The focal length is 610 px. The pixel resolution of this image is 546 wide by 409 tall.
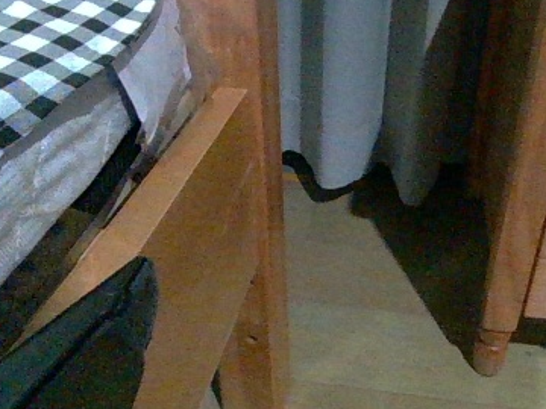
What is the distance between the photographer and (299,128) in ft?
3.119

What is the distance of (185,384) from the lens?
1.133 ft

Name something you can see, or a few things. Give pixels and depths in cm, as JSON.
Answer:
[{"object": "wooden bed frame post", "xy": [213, 12], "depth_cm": 38.7}]

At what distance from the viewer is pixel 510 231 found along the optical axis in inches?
20.55

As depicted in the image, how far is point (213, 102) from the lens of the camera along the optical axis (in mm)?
400

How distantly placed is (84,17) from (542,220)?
1.312 ft

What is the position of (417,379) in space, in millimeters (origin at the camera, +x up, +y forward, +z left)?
(-199, 692, -166)

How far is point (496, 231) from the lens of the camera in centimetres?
54.2

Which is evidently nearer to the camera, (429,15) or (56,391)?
(56,391)

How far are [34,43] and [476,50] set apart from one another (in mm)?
673

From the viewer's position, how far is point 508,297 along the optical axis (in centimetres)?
57.6

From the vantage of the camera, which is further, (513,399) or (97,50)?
(513,399)

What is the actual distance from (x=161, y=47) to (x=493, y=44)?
0.499 metres

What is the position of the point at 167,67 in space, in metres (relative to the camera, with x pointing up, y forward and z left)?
(0.078, 0.347, 0.059)

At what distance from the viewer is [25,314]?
0.246 meters

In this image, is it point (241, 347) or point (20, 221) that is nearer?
point (20, 221)

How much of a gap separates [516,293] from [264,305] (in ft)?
0.797

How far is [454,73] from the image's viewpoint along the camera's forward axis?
802mm
